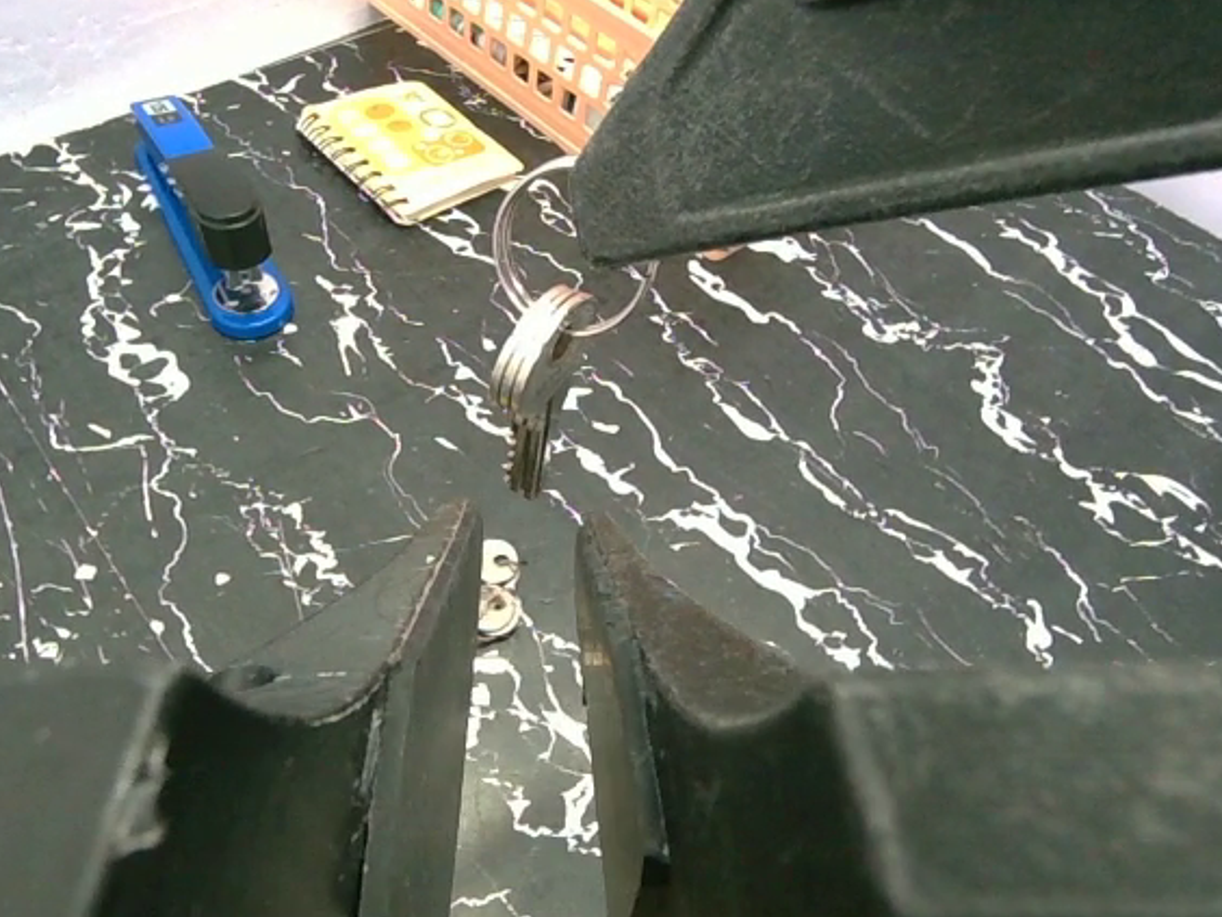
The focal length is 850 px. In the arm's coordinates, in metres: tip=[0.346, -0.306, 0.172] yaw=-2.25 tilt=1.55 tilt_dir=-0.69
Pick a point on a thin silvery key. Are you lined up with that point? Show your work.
Thin silvery key: pixel (538, 360)
Going straight down, the gripper lands at: (524, 528)
Error right in the picture ≈ -0.002 m
Error up in the picture ≈ -0.003 m
Picture right, in the arm's axes = (cos(yaw), sin(yaw)) = (cos(-2.25), sin(-2.25)) = (-0.628, -0.778)
Picture up, in the arm's axes = (-sin(yaw), cos(yaw)) = (0.778, -0.628)
Move = error right · picture right + error up · picture up = -0.002 · (-0.628, -0.778) + (-0.003) · (0.778, -0.628) = (-0.001, 0.003) m
New position = tip + move = (0.346, -0.306) + (-0.001, 0.003) = (0.345, -0.303) m
Distance to move = √((-0.001)² + 0.003²) = 0.003 m
Lined up (within 0.02 m)? 0.003 < 0.02, so yes
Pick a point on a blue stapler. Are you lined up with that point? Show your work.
Blue stapler: pixel (211, 209)
Going straight down, the gripper lands at: (524, 528)
Error right in the picture ≈ -0.119 m
Error up in the picture ≈ 0.203 m
Picture right, in the arm's axes = (cos(yaw), sin(yaw)) = (cos(-2.25), sin(-2.25)) = (-0.628, -0.778)
Picture up, in the arm's axes = (-sin(yaw), cos(yaw)) = (0.778, -0.628)
Move = error right · picture right + error up · picture up = -0.119 · (-0.628, -0.778) + 0.203 · (0.778, -0.628) = (0.233, -0.035) m
New position = tip + move = (0.346, -0.306) + (0.233, -0.035) = (0.579, -0.341) m
Distance to move = √(0.233² + (-0.035)²) = 0.236 m
Lined up (within 0.02 m)? 0.236 ≥ 0.02, so no
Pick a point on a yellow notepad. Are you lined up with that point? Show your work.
Yellow notepad: pixel (399, 141)
Going straight down, the gripper lands at: (524, 528)
Error right in the picture ≈ -0.057 m
Error up in the picture ≈ 0.327 m
Picture right, in the arm's axes = (cos(yaw), sin(yaw)) = (cos(-2.25), sin(-2.25)) = (-0.628, -0.778)
Picture up, in the arm's axes = (-sin(yaw), cos(yaw)) = (0.778, -0.628)
Move = error right · picture right + error up · picture up = -0.057 · (-0.628, -0.778) + 0.327 · (0.778, -0.628) = (0.290, -0.161) m
New position = tip + move = (0.346, -0.306) + (0.290, -0.161) = (0.636, -0.467) m
Distance to move = √(0.290² + (-0.161)²) = 0.332 m
Lined up (within 0.02 m)? 0.332 ≥ 0.02, so no
